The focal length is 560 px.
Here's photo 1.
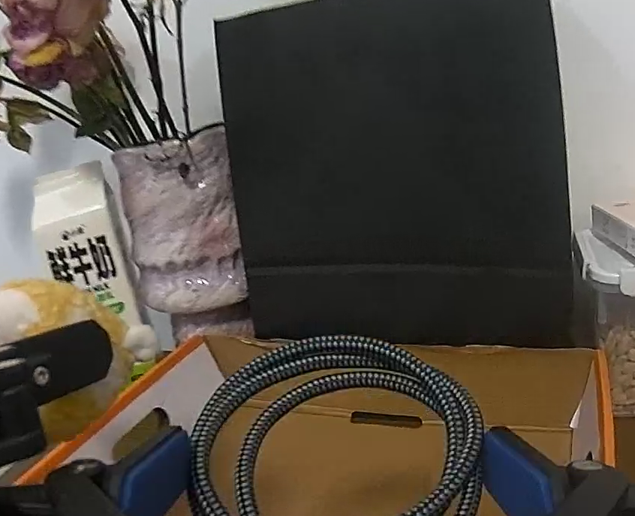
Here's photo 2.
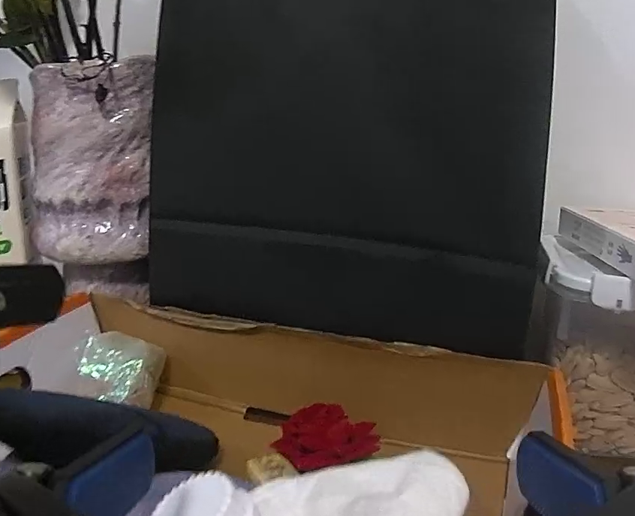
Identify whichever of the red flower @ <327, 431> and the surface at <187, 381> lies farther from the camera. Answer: the surface at <187, 381>
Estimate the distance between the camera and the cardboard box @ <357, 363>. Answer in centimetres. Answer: ~33.2 centimeters
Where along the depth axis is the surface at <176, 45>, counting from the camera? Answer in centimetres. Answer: ~34.2 centimeters
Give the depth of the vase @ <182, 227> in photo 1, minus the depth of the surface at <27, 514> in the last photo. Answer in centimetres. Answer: 37.9 centimeters
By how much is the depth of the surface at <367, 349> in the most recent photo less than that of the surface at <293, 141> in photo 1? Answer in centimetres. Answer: 8.0 centimeters
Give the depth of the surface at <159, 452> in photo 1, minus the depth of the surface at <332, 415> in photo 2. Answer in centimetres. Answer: -19.5 centimeters
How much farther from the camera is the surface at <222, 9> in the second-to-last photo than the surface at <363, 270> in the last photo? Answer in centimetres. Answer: 17.1 centimeters
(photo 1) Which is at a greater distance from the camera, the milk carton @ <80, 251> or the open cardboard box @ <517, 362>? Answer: the milk carton
